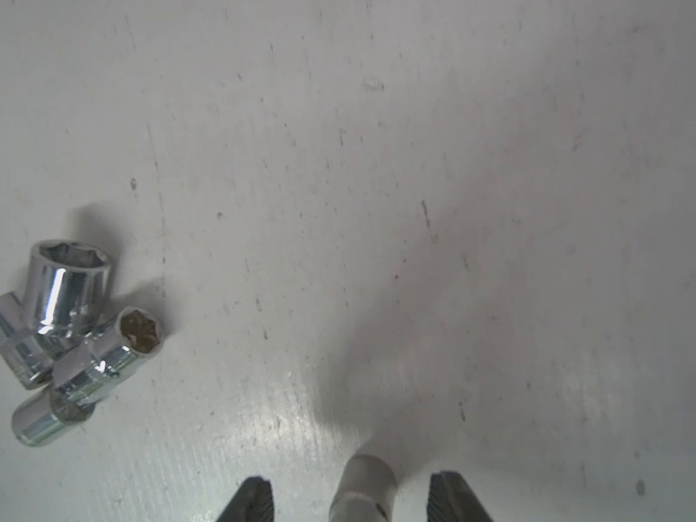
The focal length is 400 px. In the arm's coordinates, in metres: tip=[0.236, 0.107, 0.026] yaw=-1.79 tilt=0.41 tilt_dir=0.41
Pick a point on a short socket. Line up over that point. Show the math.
Short socket: pixel (67, 273)
Going straight down, the gripper lands at: (342, 462)
Gap right in the picture ≈ -0.075 m
Gap up in the picture ≈ 0.045 m
Picture right, in the arm's axes = (cos(yaw), sin(yaw)) = (cos(-1.79), sin(-1.79)) = (-0.217, -0.976)
Picture up, in the arm's axes = (-sin(yaw), cos(yaw)) = (0.976, -0.217)
Move = gap right × picture right + gap up × picture up = -0.075 × (-0.217, -0.976) + 0.045 × (0.976, -0.217) = (0.060, 0.063) m
Target = tip + move = (0.236, 0.107) + (0.060, 0.063) = (0.296, 0.170) m
Distance to move = √(0.060² + 0.063²) = 0.087 m
Lined up to begin with (within 0.02 m)? 0.087 ≥ 0.02, so no
